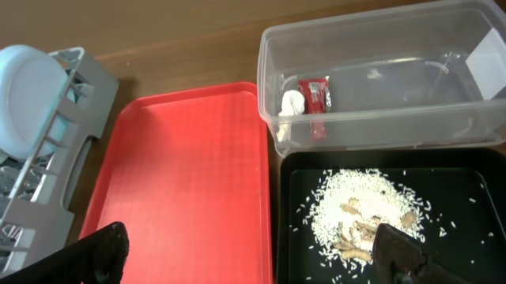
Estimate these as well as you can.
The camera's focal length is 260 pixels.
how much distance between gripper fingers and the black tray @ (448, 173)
About 36 centimetres
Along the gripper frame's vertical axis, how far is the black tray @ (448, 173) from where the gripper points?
Down: 11 centimetres
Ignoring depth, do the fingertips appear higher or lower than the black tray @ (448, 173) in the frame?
Lower
